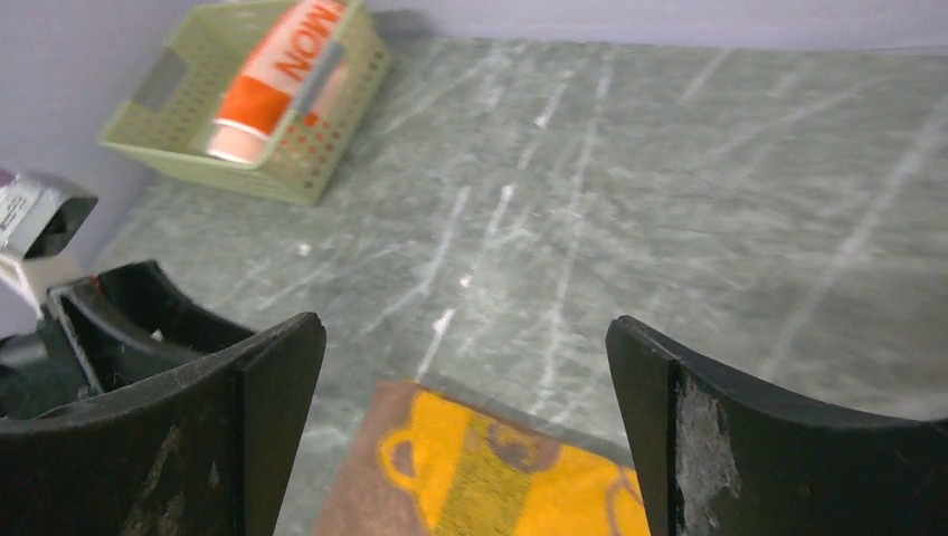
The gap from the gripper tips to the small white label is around 25 cm.
